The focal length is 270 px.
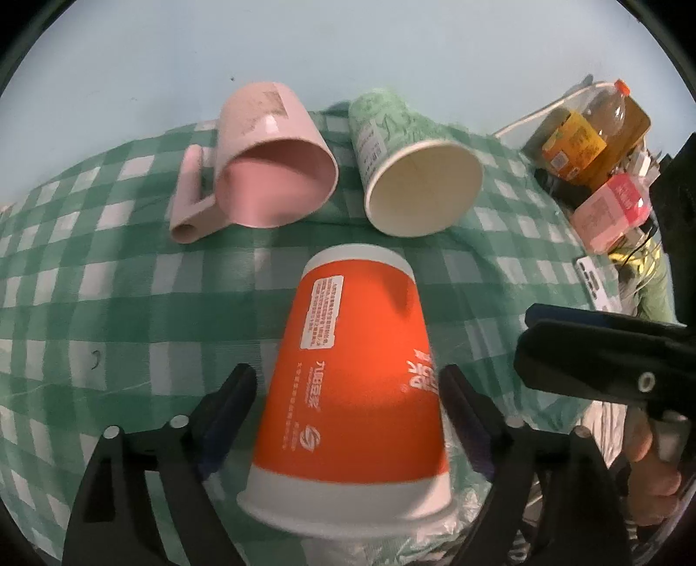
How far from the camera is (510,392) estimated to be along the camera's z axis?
0.168m

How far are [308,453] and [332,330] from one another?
0.043m

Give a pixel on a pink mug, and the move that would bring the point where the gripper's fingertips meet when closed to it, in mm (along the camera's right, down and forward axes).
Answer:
(270, 165), offset (-52, -122, 33)

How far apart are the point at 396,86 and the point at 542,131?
0.308 m

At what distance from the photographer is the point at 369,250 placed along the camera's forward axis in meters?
0.116

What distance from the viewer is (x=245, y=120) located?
122 millimetres

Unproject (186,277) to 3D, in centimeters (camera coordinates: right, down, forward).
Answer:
(-10.0, -1.0, 14.7)

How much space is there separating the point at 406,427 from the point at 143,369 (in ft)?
0.471

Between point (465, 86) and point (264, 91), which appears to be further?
point (465, 86)

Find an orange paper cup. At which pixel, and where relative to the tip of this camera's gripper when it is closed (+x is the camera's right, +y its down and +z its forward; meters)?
(352, 383), offset (0.002, -0.007, -0.051)

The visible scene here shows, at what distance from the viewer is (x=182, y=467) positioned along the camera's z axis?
0.161 ft

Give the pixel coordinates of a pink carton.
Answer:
[609, 209]

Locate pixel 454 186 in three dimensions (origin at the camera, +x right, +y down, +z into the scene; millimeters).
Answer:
(81, -80, 178)

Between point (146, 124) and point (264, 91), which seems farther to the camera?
point (146, 124)

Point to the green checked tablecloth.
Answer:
[108,304]

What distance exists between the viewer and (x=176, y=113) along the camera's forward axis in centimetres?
18.4

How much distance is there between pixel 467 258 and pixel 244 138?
188 mm

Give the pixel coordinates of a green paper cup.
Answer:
(413, 173)

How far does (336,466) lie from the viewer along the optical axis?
0.061 metres

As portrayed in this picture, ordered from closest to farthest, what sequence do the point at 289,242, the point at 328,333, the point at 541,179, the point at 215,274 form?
the point at 328,333 < the point at 215,274 < the point at 289,242 < the point at 541,179

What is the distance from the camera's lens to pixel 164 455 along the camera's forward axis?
5.1 centimetres

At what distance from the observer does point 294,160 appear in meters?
0.161
